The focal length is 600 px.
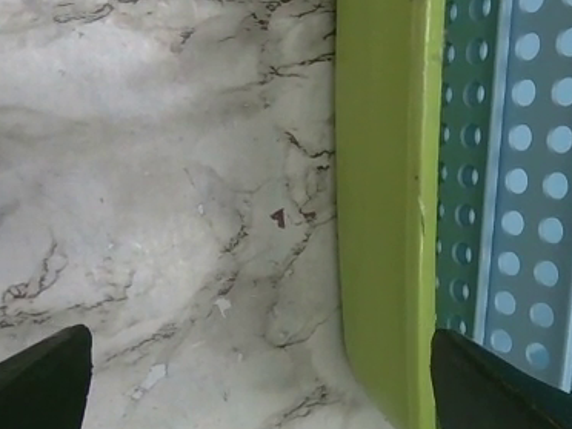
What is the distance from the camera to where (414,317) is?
0.716 ft

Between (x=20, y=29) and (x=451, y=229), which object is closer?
(x=20, y=29)

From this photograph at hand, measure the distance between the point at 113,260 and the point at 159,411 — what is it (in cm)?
7.0

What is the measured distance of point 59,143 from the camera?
21.5 centimetres

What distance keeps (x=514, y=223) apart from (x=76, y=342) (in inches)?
5.97

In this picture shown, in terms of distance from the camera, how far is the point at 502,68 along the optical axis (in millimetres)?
209

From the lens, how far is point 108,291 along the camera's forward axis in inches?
9.15

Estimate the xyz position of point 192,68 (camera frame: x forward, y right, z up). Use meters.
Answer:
(0.239, -0.036, 0.056)

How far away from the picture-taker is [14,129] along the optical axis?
0.207m

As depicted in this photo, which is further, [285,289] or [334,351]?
[334,351]

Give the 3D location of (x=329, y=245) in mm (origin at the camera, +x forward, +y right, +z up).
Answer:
(291, 21, -15)

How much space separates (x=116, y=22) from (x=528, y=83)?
14.5 centimetres

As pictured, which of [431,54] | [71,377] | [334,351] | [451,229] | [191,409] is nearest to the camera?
[71,377]

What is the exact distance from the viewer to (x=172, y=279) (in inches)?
9.72

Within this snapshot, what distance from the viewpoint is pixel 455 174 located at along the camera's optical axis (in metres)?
0.227

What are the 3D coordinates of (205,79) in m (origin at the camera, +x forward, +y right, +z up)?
(0.243, -0.032, 0.053)

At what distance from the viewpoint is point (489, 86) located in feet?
0.696

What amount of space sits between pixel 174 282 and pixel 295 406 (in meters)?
0.097

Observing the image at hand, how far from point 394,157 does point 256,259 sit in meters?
0.080

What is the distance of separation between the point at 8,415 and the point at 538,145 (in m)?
0.177

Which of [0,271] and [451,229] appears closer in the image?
[0,271]

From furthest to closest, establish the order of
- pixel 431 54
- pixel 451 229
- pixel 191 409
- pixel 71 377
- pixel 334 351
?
pixel 334 351 > pixel 191 409 > pixel 451 229 > pixel 431 54 > pixel 71 377

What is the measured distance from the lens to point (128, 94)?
0.227 metres
